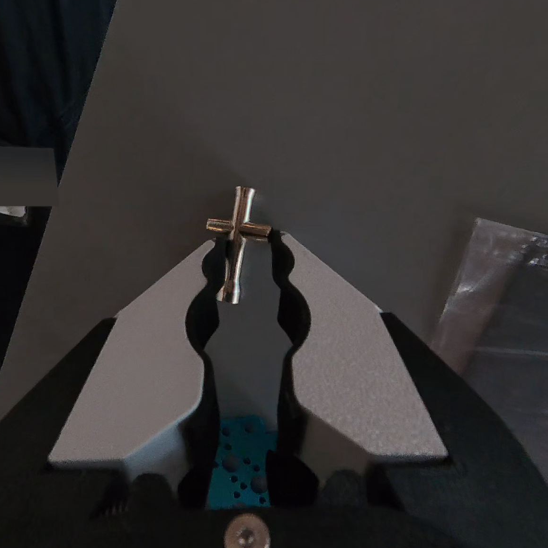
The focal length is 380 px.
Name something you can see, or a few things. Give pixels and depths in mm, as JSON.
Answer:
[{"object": "little silver cross wrench", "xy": [237, 237], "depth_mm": 148}]

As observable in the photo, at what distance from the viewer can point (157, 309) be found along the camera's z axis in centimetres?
9.6

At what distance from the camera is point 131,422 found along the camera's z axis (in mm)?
68

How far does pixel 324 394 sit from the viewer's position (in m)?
0.07

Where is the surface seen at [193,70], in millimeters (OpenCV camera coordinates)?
(-33, -82, 152)

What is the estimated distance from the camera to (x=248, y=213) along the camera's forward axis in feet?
0.49

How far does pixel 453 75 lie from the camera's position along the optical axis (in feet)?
0.48

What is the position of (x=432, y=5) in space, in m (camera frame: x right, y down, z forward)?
(0.058, -0.100, 0.145)

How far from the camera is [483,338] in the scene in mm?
152

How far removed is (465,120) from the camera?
14.7 centimetres

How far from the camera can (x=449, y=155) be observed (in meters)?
0.15

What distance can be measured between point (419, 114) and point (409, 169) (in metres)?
0.02
